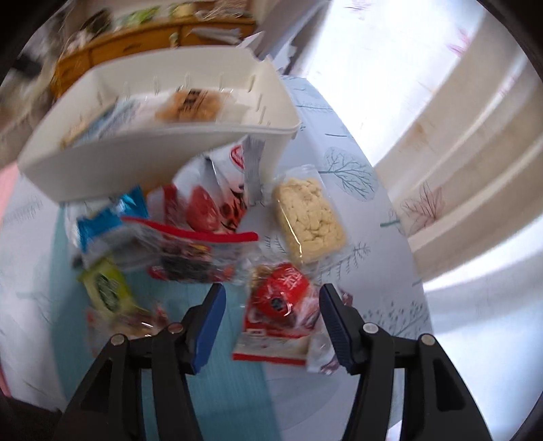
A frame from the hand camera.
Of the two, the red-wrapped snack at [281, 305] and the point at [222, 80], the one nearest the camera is the red-wrapped snack at [281, 305].
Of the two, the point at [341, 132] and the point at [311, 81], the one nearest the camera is the point at [341, 132].
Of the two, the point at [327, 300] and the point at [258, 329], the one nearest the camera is the point at [327, 300].
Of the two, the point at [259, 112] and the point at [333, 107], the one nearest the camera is the point at [259, 112].
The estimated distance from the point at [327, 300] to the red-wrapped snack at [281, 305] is 4.6 cm.
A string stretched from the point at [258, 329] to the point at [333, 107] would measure 41.8 cm.
